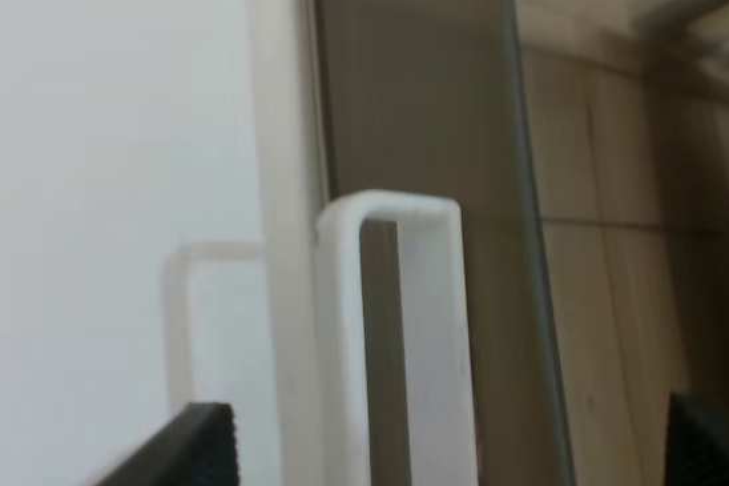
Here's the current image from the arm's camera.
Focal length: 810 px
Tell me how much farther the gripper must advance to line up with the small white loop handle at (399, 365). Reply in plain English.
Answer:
About 129 millimetres along the axis.
